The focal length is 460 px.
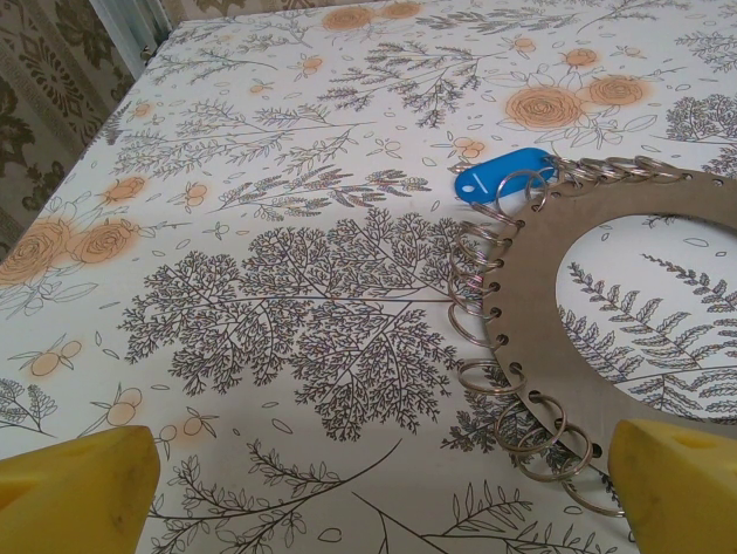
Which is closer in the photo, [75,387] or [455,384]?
[455,384]

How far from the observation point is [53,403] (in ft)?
0.581

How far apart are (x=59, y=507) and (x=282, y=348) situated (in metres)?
0.111

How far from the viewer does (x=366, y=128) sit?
25.8cm

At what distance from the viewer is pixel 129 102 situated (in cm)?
31.4

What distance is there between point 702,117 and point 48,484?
0.289 meters

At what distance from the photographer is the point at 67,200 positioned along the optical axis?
0.255m

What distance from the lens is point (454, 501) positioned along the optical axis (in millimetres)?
137

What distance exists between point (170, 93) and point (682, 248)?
1.039 feet

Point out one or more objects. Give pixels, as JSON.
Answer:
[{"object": "cardboard ring", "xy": [545, 247]}]

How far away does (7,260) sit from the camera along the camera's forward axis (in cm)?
23.2

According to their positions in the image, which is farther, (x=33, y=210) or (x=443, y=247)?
(x=33, y=210)

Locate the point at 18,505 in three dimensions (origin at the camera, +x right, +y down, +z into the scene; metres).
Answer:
(-0.049, 0.032, 0.063)

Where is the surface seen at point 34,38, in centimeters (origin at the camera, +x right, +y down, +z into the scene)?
(-24.4, -17.4, 33.3)

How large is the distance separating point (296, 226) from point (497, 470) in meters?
0.136

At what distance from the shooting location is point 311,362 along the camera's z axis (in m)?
0.172

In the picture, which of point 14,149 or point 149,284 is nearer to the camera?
point 149,284

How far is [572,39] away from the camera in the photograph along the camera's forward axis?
11.23 inches
